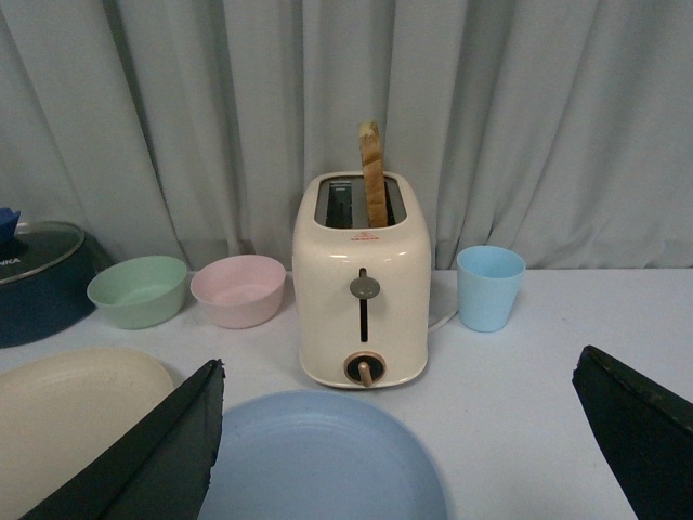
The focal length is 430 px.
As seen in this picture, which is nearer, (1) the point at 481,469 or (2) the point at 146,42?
(1) the point at 481,469

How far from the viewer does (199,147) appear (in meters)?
0.505

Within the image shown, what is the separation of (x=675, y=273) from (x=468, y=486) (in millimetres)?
484

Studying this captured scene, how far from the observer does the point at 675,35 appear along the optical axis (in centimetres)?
43.8

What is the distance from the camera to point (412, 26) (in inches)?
16.84

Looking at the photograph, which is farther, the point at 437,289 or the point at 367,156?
the point at 437,289

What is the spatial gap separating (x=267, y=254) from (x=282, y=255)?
2.0 cm

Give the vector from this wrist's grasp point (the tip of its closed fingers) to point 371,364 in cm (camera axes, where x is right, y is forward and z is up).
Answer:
(1.5, 29.5, -6.9)

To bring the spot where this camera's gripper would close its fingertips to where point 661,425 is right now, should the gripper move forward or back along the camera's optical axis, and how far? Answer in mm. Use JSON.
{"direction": "back", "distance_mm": 28}

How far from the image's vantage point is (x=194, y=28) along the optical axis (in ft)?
1.444

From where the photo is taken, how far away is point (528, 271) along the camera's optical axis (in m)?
0.620

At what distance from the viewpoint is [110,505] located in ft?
0.208

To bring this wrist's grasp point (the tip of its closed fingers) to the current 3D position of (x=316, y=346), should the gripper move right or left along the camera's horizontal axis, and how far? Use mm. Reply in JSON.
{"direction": "left", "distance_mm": 36}

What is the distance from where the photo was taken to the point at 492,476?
352 millimetres

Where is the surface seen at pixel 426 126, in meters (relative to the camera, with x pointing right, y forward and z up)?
(0.089, 0.484, 0.156)

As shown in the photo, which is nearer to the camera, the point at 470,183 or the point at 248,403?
the point at 248,403

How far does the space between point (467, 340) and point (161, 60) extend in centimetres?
46.5

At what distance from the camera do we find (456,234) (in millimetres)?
579

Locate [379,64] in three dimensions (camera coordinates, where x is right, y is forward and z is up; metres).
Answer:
(0.035, 0.466, 0.218)

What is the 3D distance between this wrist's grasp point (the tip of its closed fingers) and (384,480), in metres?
0.282

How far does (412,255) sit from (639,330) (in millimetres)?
333

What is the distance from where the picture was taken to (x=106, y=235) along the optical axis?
0.587m

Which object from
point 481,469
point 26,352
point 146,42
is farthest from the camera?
point 26,352

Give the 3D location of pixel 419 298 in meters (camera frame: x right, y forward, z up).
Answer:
(0.064, 0.384, -0.030)

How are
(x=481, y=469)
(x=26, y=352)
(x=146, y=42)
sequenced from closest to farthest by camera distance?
(x=481, y=469), (x=146, y=42), (x=26, y=352)

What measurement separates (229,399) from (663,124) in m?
0.566

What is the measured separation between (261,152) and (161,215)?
0.565ft
